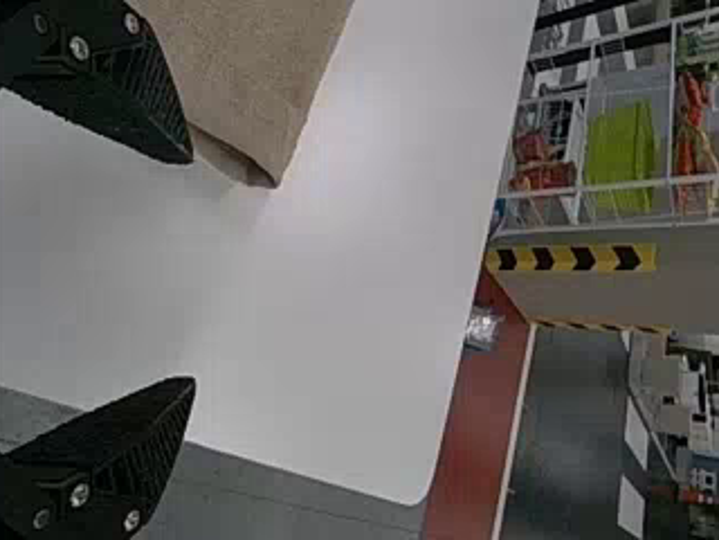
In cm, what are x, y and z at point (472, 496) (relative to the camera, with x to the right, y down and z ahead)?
(60.6, 120.3, 256.7)

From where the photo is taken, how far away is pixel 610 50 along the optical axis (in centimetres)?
200.1

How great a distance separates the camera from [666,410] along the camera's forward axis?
7.221 metres

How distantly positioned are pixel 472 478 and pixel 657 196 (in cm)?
166.4

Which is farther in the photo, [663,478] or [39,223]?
[663,478]

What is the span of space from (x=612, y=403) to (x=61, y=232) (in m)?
5.903

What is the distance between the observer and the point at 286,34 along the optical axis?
345 mm

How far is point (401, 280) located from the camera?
0.502 meters

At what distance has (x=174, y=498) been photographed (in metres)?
1.334

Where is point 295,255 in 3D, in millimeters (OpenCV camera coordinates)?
(-50, -12, 387)

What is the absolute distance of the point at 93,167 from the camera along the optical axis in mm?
270

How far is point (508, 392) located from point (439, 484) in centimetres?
87.2

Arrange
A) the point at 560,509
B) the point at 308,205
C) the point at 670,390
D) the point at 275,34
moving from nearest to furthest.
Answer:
the point at 275,34
the point at 308,205
the point at 560,509
the point at 670,390

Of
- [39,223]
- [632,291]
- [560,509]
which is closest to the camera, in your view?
[39,223]

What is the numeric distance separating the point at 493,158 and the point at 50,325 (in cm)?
58.8

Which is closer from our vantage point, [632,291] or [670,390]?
[632,291]

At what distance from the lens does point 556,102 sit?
2787 mm

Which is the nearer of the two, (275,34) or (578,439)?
(275,34)

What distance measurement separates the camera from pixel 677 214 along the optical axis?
159.4 cm

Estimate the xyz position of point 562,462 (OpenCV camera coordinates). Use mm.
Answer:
(1594, 1506, 3741)

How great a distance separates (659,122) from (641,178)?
2.225ft

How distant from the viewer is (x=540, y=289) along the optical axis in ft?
8.694

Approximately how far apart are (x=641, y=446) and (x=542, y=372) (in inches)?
173.79
